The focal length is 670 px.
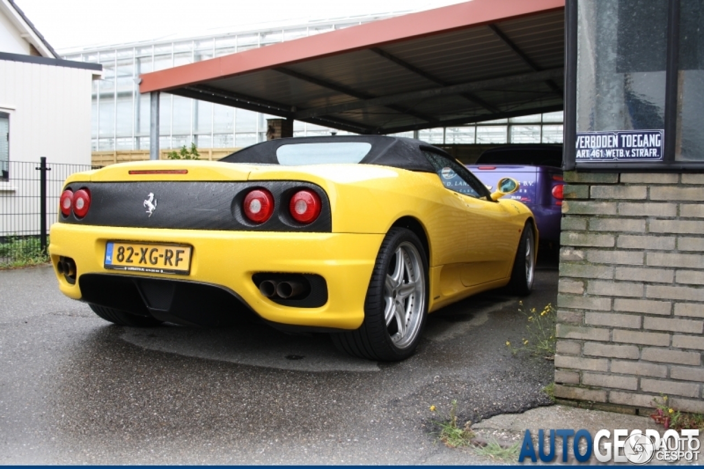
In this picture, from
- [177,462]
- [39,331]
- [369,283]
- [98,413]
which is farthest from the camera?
[39,331]

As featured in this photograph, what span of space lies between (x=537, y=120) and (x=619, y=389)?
16101mm

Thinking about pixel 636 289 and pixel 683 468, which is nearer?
pixel 683 468

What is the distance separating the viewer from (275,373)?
3.47 metres

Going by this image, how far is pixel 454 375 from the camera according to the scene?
137 inches

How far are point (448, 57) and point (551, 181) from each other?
391 centimetres

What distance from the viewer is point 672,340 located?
2.91 meters

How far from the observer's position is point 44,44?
15055mm

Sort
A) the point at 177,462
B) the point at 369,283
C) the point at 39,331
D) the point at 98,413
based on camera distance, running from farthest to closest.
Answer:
the point at 39,331, the point at 369,283, the point at 98,413, the point at 177,462

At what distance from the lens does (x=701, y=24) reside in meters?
2.80

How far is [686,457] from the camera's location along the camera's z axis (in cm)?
253

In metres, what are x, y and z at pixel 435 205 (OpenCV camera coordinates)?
(0.50, -0.18, 4.08)

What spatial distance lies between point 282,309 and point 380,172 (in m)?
0.95

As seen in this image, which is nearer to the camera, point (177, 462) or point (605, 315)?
point (177, 462)

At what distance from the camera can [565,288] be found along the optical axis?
10.1 feet

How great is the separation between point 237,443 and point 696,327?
197cm

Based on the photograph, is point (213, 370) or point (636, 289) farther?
point (213, 370)

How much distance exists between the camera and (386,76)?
494 inches

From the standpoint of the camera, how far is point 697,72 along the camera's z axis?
9.23ft

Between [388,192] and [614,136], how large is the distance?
115cm

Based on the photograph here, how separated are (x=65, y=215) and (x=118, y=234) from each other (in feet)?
1.94

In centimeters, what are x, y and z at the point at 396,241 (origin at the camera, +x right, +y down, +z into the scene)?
(23, 4, 356)

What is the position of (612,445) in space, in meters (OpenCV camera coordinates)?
(1.01, 0.82, 2.62)
